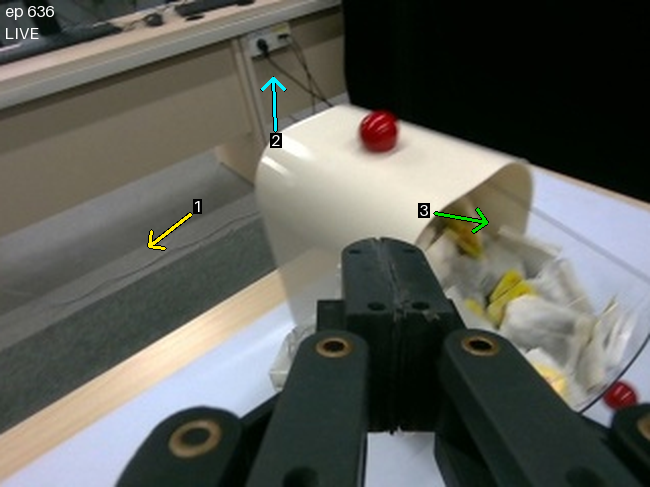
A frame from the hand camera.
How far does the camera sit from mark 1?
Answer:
Seen from the camera, mark 1 lies at a depth of 1.80 metres.
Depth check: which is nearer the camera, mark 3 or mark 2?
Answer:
Comparing mark 3 and mark 2, the smaller distance from the camera belongs to mark 3.
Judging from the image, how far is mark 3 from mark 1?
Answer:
The direct distance between mark 3 and mark 1 works out to 1.70 metres.
